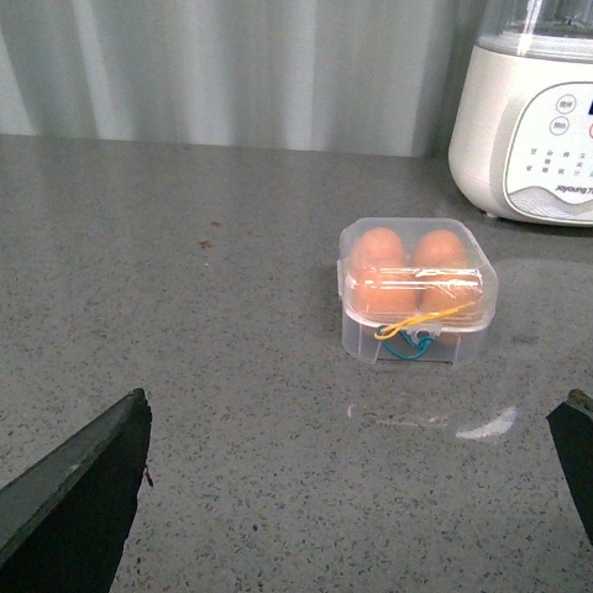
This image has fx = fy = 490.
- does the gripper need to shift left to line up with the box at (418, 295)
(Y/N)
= N
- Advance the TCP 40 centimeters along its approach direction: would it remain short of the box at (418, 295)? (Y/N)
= N
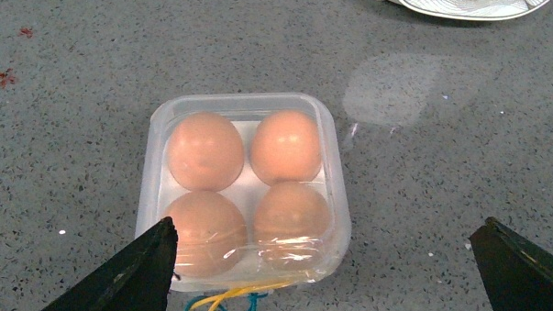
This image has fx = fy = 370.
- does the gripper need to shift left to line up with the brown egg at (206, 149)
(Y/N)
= Y
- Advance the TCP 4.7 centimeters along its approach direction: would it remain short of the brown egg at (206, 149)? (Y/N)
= Y
